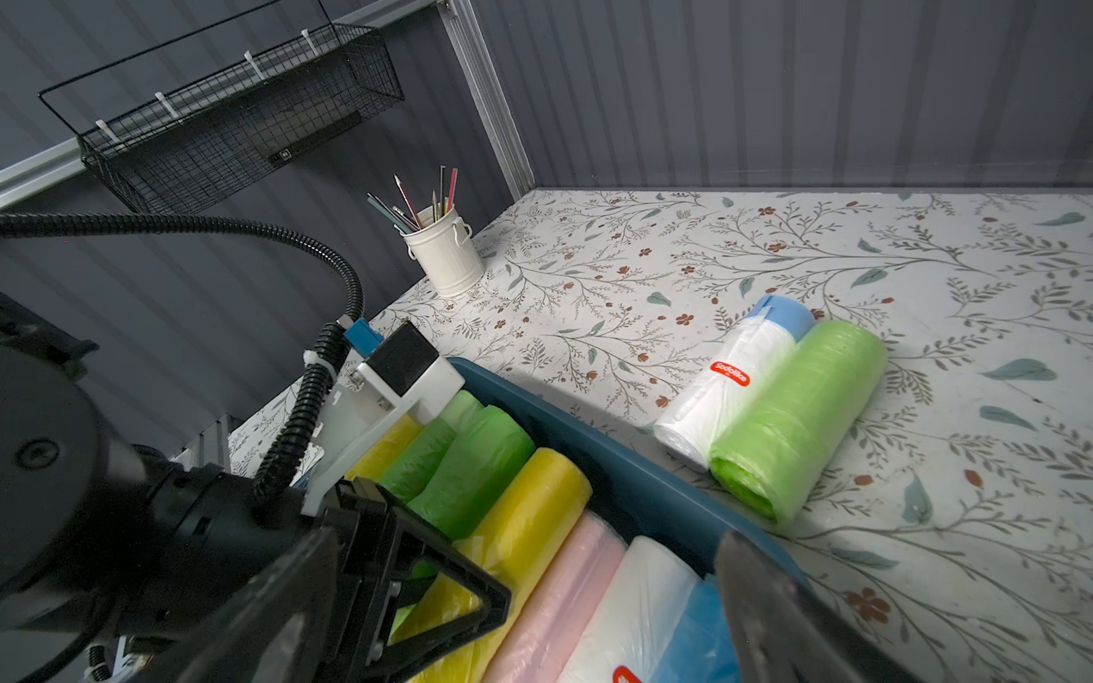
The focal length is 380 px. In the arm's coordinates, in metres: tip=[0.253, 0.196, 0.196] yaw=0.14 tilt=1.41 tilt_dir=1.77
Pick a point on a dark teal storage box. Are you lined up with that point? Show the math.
Dark teal storage box: pixel (643, 499)
Going straight down, the gripper lands: below the picture
Gap right in the picture ≈ 0.023 m
Gap up in the picture ≈ 0.089 m
Picture right, in the arm's axes = (cos(yaw), sin(yaw)) = (cos(0.14), sin(0.14)) = (0.990, 0.140)
Picture up, in the arm's axes = (-sin(yaw), cos(yaw)) = (-0.140, 0.990)
Move = gap right × picture right + gap up × picture up = 0.023 × (0.990, 0.140) + 0.089 × (-0.140, 0.990) = (0.010, 0.091) m
New position = tip + move = (0.253, 0.196) + (0.010, 0.091) = (0.263, 0.287) m
Length of the move = √(0.010² + 0.091²) = 0.092 m
Lined up (within 0.02 m)? 0.092 ≥ 0.02, so no
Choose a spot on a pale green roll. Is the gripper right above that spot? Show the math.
Pale green roll: pixel (772, 453)
Going straight down, the gripper lands: below the picture
Gap right in the picture ≈ 0.102 m
Gap up in the picture ≈ 0.098 m
Picture right, in the arm's axes = (cos(yaw), sin(yaw)) = (cos(0.14), sin(0.14)) = (0.990, 0.140)
Picture up, in the arm's axes = (-sin(yaw), cos(yaw)) = (-0.140, 0.990)
Move = gap right × picture right + gap up × picture up = 0.102 × (0.990, 0.140) + 0.098 × (-0.140, 0.990) = (0.087, 0.111) m
New position = tip + move = (0.253, 0.196) + (0.087, 0.111) = (0.340, 0.307) m
Length of the move = √(0.087² + 0.111²) = 0.141 m
Lined up (within 0.02 m)? 0.141 ≥ 0.02, so no
